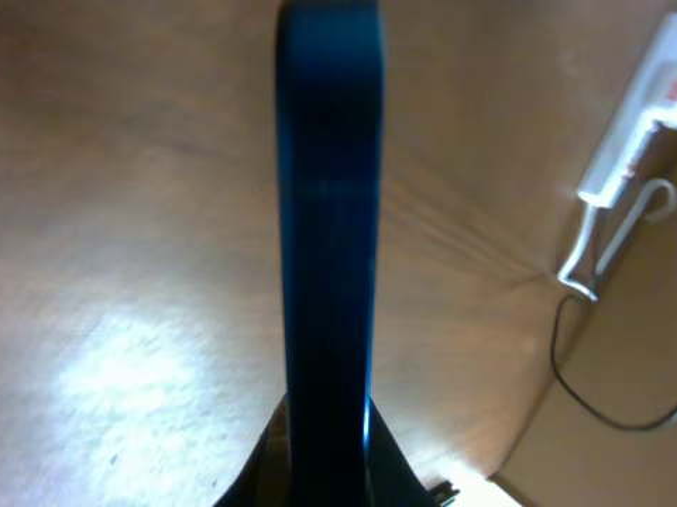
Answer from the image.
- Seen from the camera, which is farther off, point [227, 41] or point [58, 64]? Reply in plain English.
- Point [227, 41] is further away.
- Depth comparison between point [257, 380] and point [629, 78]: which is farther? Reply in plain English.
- Point [629, 78] is deeper.
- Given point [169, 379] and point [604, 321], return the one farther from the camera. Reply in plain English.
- The farther one is point [604, 321].
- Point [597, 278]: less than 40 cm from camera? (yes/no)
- No
